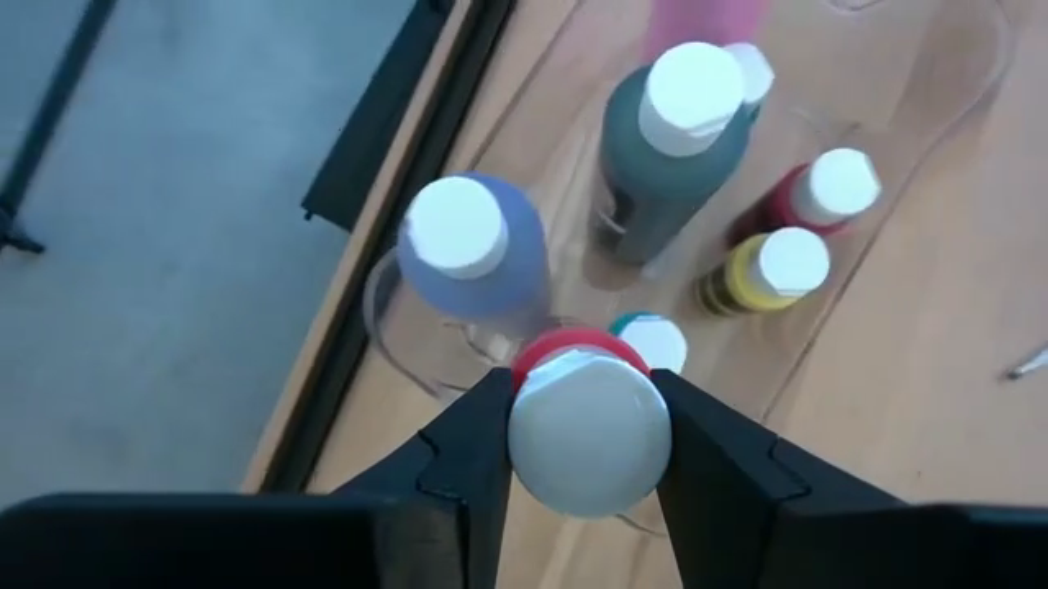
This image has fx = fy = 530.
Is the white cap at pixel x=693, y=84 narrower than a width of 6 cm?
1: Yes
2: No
1

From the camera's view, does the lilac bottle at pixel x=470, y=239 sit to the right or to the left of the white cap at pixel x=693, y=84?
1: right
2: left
2

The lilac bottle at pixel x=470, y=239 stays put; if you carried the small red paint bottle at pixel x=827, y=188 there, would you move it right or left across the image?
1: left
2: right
1

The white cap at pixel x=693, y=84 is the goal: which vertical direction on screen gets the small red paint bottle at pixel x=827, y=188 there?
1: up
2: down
1

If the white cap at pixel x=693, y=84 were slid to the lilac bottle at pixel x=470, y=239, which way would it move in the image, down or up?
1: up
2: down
2

